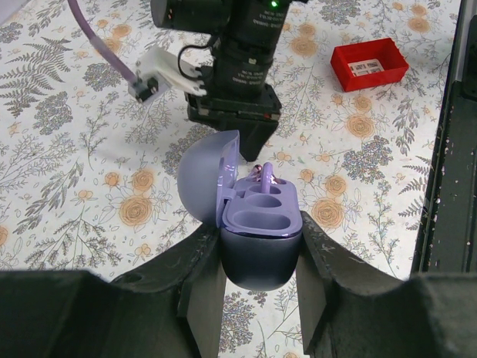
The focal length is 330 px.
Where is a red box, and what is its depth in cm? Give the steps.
Position in the image: (378, 49)
Endpoints: (333, 70), (403, 57)
Size in pixels = sqrt((403 - 333)**2 + (70 - 57)**2) = 71 px
Real size ~ 10.9 cm
Depth = focal length * real size / size in pixels = 330 * 10.9 / 71 = 50.7 cm
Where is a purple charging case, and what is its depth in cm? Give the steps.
Position in the image: (246, 205)
Endpoints: (203, 138), (289, 277)
Size in pixels = sqrt((289 - 203)**2 + (277 - 138)**2) = 163 px
Real size ~ 5.7 cm
Depth = focal length * real size / size in pixels = 330 * 5.7 / 163 = 11.5 cm
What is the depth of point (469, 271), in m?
0.392
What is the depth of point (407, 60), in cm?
54.5
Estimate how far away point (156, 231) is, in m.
0.396
